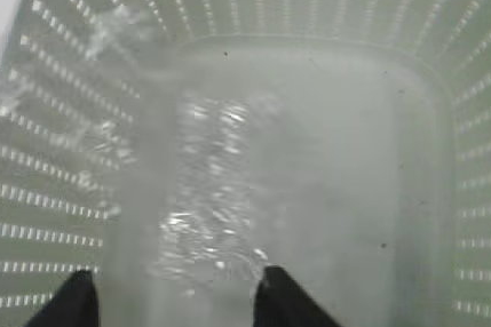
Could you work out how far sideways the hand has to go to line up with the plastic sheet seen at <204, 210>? 14 millimeters right, more or less.
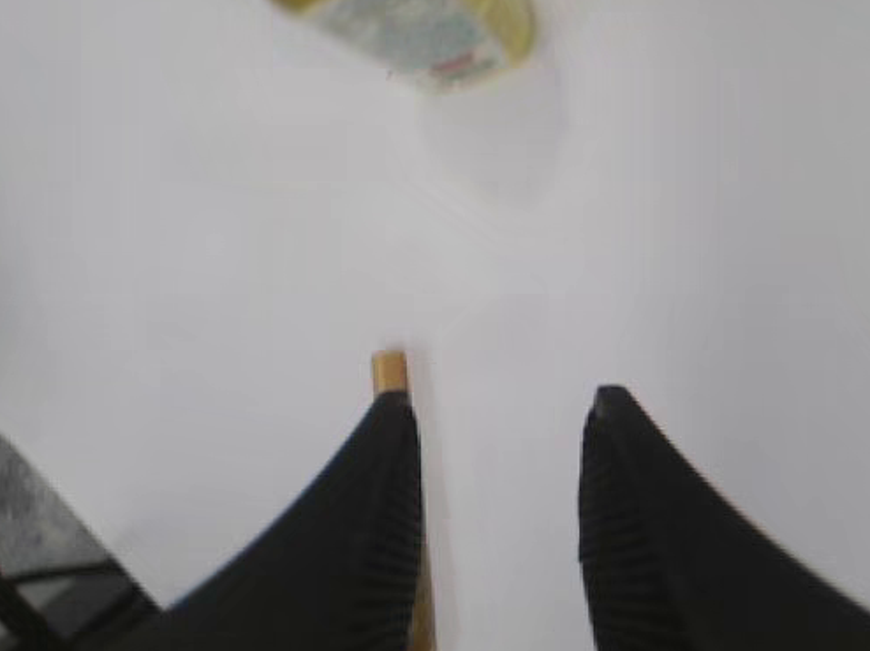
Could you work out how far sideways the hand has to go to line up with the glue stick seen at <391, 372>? 38 millimeters left, more or less.
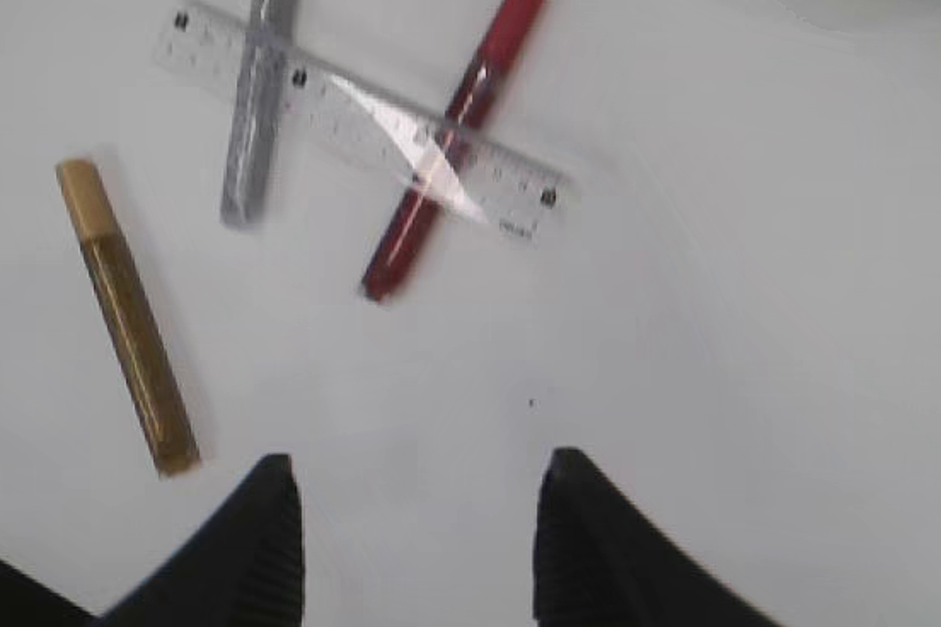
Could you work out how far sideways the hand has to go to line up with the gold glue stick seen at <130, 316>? 104 millimeters left, more or less.
